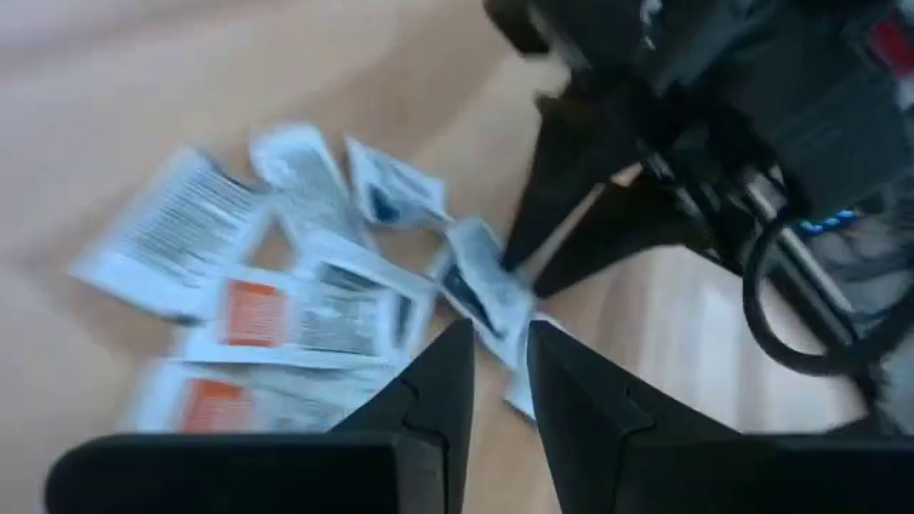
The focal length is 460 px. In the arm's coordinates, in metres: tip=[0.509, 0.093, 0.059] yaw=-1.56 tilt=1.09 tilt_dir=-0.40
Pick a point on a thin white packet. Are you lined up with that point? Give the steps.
Thin white packet: pixel (293, 163)
Spot straight below the gripper: (380, 397)
Gap right in the image ~ -0.044 m
Gap up in the image ~ 0.078 m
Image right, in the arm's axes = (cos(yaw), sin(yaw)) = (cos(-1.56), sin(-1.56)) = (0.011, -1.000)
Image up, in the arm's axes = (-sin(yaw), cos(yaw)) = (1.000, 0.011)
Move = gap right * image right + gap up * image up = -0.044 * (0.011, -1.000) + 0.078 * (1.000, 0.011) = (0.078, 0.045) m
Target = tip + move = (0.509, 0.093) + (0.078, 0.045) = (0.587, 0.138) m
Distance to move = sqrt(0.078**2 + 0.045**2) = 0.090 m
Lined up (within 0.02 m)? 0.090 >= 0.02, so no
